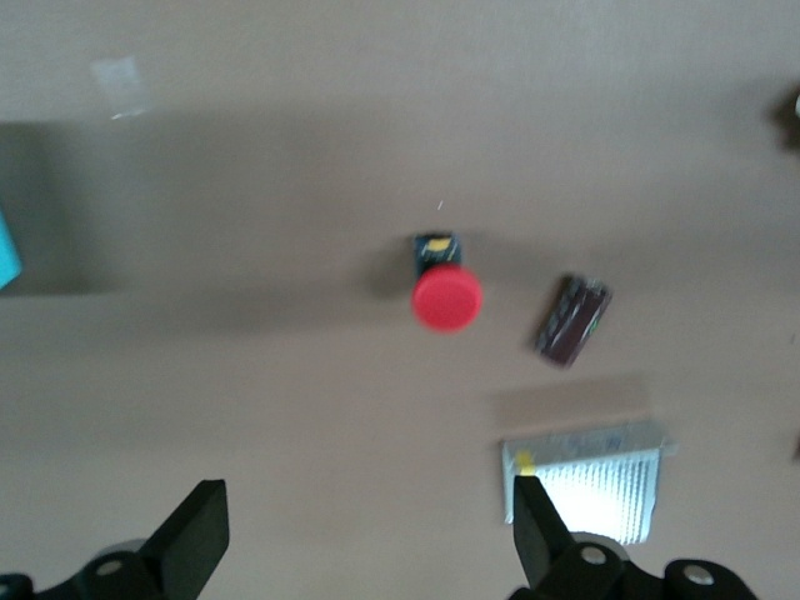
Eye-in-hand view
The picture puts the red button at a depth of 264mm.
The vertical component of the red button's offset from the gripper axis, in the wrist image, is 59mm up.
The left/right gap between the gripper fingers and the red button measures 34mm to the right.
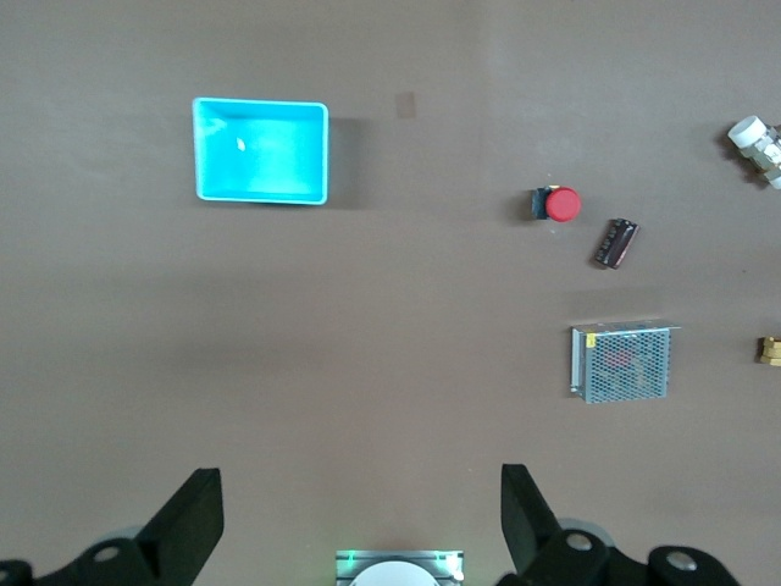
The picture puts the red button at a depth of 530mm.
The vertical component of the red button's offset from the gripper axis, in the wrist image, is 135mm up.
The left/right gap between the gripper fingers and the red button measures 199mm to the right.
